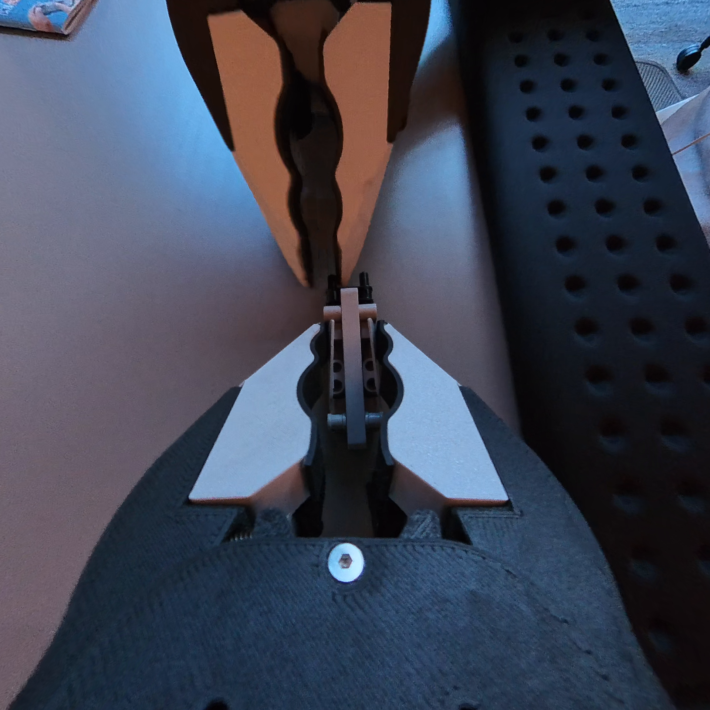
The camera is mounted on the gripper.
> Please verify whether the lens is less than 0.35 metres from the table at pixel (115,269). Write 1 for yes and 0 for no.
1
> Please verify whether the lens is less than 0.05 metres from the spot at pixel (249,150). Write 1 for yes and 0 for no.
0
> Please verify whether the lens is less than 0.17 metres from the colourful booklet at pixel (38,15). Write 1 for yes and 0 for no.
0
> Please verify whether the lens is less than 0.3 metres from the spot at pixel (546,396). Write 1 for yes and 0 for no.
1
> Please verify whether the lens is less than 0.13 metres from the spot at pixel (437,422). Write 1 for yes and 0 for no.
1
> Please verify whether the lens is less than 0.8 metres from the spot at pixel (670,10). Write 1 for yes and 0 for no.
0
